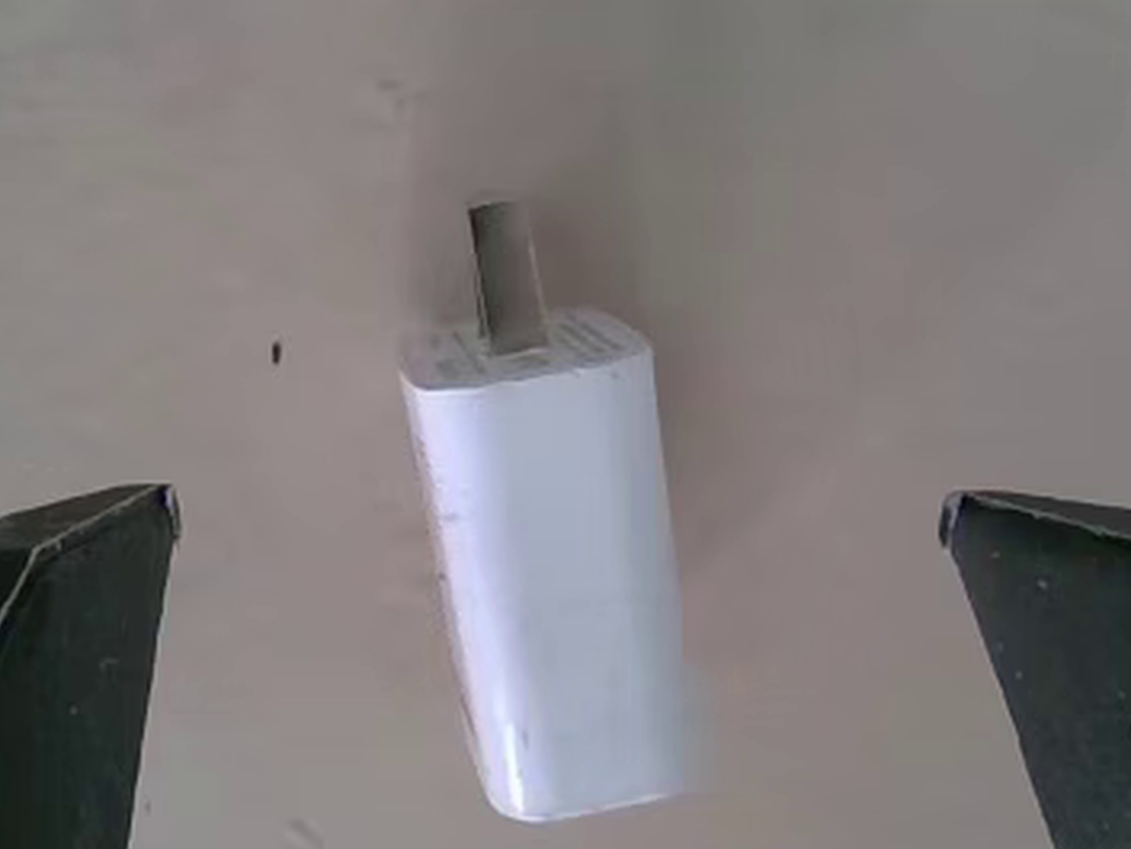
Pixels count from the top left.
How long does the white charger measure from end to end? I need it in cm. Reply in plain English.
around 6.2 centimetres
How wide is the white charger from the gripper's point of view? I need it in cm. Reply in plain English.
Approximately 2.3 centimetres.
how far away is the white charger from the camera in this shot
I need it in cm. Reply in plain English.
Its depth is about 11.7 centimetres.
